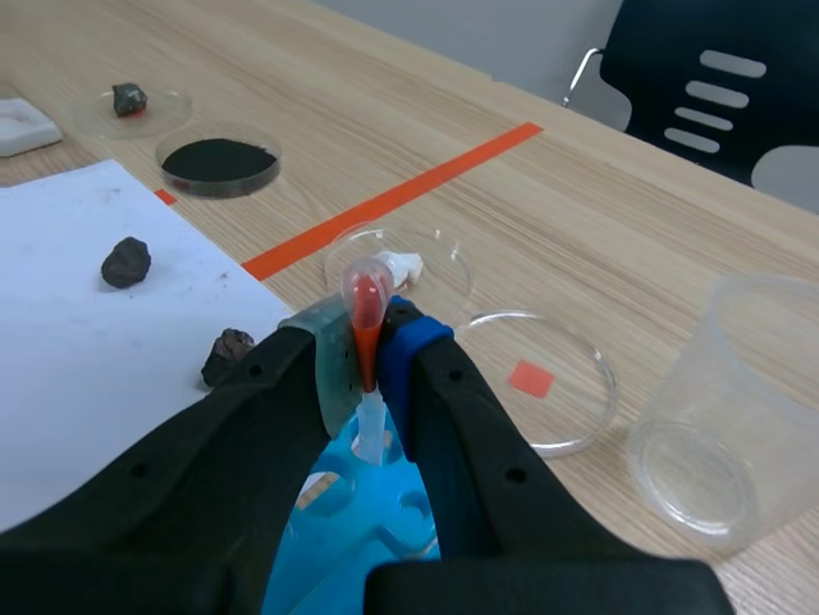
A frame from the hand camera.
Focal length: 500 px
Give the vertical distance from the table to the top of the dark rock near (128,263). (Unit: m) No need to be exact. The top of the dark rock near (128,263) is 0.02 meters above the table.
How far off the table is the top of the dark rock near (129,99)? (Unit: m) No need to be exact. The top of the dark rock near (129,99) is 0.02 meters above the table.
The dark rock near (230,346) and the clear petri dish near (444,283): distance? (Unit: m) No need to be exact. The 3D distance between the dark rock near (230,346) and the clear petri dish near (444,283) comes to 0.13 meters.
